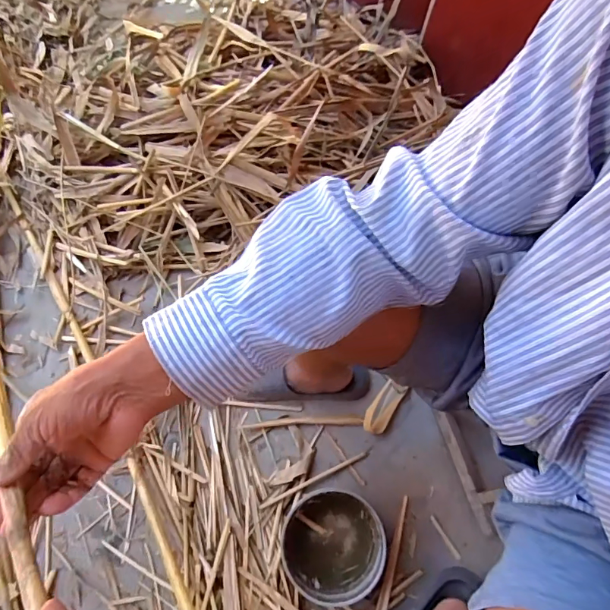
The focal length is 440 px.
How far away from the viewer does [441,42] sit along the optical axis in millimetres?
1017

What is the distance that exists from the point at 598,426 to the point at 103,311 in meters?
0.841

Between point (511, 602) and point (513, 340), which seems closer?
point (513, 340)

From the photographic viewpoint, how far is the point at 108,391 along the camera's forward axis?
32.3 cm

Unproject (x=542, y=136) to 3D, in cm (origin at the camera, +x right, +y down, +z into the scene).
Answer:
(12.9, -9.2, 23.9)

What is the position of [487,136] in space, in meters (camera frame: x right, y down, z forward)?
(0.106, -0.098, 0.257)

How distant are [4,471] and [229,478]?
510mm

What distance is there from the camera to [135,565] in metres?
0.731

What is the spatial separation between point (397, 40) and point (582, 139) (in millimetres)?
1027

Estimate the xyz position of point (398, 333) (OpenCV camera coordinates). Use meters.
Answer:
(0.093, 0.028, 0.439)

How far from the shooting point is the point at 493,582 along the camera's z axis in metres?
0.425

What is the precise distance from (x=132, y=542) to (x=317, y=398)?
1.292 feet

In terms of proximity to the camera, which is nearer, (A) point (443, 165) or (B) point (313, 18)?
(A) point (443, 165)

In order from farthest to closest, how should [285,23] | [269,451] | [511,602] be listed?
[285,23]
[269,451]
[511,602]

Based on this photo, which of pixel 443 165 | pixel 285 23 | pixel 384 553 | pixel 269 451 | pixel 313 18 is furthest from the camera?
pixel 285 23

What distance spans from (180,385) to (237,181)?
0.584 m

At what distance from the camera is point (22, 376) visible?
0.843 m

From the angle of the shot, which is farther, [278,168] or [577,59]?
[278,168]

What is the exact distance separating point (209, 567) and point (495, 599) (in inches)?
18.84

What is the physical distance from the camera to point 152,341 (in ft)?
1.094

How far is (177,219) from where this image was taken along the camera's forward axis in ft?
3.021

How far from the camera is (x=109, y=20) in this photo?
1.395 m

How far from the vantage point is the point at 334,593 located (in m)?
0.687
